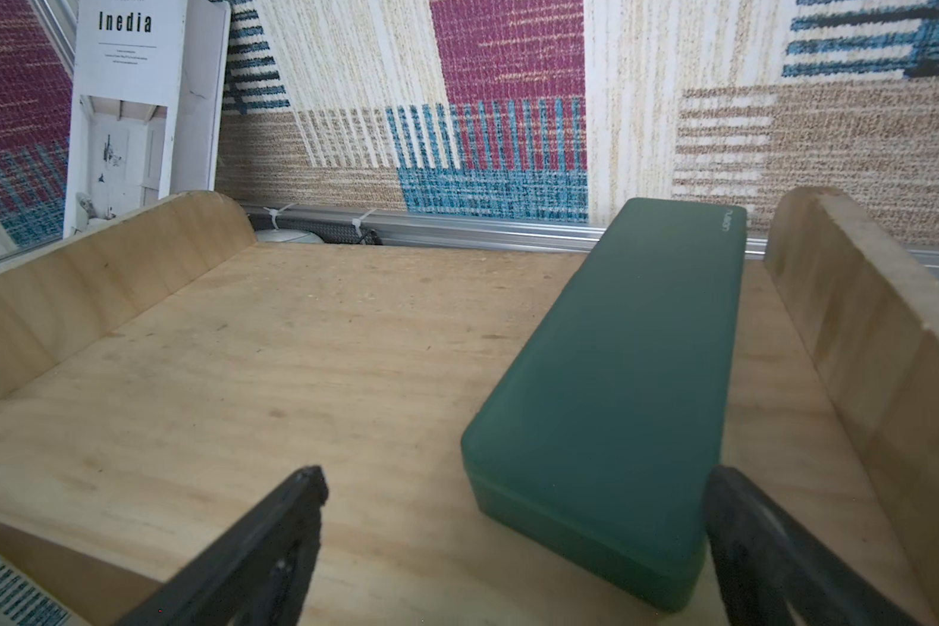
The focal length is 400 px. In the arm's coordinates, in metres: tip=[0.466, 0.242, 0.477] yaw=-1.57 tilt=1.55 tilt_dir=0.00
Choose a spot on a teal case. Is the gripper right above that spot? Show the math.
Teal case: pixel (593, 436)
Where the gripper would land: (529, 586)
Offset right in the image: about 0.023 m
Offset up in the image: about 0.027 m
Image right, in the arm's axes = (cos(yaw), sin(yaw)) = (cos(-1.57), sin(-1.57)) = (0.001, -1.000)
Image up, in the arm's axes = (-sin(yaw), cos(yaw)) = (1.000, 0.001)
Move = offset right * image right + offset up * image up = 0.023 * (0.001, -1.000) + 0.027 * (1.000, 0.001) = (0.027, -0.023) m
New position = tip + move = (0.466, 0.242) + (0.027, -0.023) = (0.493, 0.219) m
Distance to move = sqrt(0.027^2 + (-0.023)^2) = 0.035 m
Lined up (within 0.02 m)? 0.035 >= 0.02, so no
